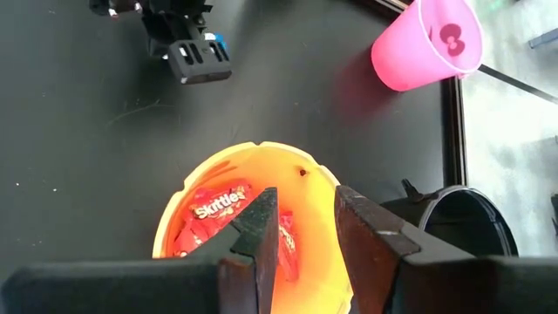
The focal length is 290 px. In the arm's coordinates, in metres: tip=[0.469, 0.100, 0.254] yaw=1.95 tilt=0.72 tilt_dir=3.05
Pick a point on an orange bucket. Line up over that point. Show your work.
Orange bucket: pixel (272, 164)
Going straight down, the gripper lands at: (208, 224)
Gap right in the image ~ 0.039 m
Gap up in the image ~ 0.052 m
Image right, in the arm's axes = (cos(yaw), sin(yaw)) = (cos(1.95), sin(1.95)) = (-0.370, 0.929)
Image up, in the arm's axes = (-sin(yaw), cos(yaw)) = (-0.929, -0.370)
Move = gap right * image right + gap up * image up = 0.039 * (-0.370, 0.929) + 0.052 * (-0.929, -0.370) = (-0.063, 0.017) m
Target = tip + move = (0.469, 0.100) + (-0.063, 0.017) = (0.406, 0.117) m
Distance to move = sqrt((-0.063)**2 + 0.017**2) = 0.065 m
Lined up to begin with (within 0.02 m)? 0.065 >= 0.02, so no
